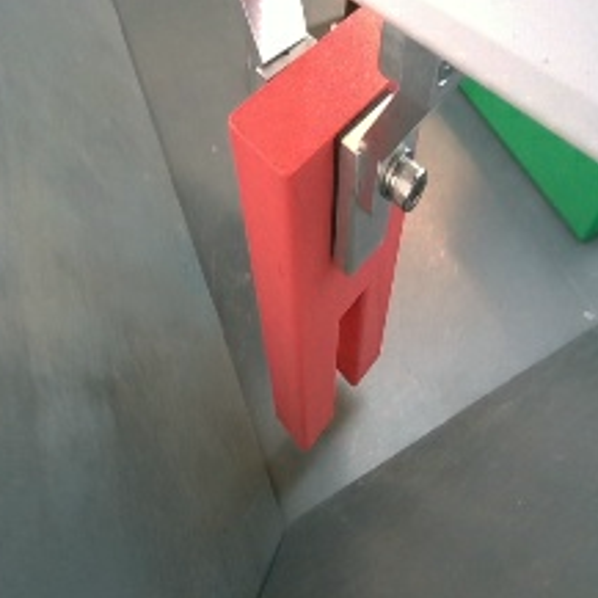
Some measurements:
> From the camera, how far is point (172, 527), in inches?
7.6in
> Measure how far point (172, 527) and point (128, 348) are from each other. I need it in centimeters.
7.4cm
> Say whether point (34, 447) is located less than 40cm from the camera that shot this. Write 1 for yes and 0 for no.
1
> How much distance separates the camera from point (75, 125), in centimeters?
29.4cm
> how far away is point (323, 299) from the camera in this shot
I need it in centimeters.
15.6cm
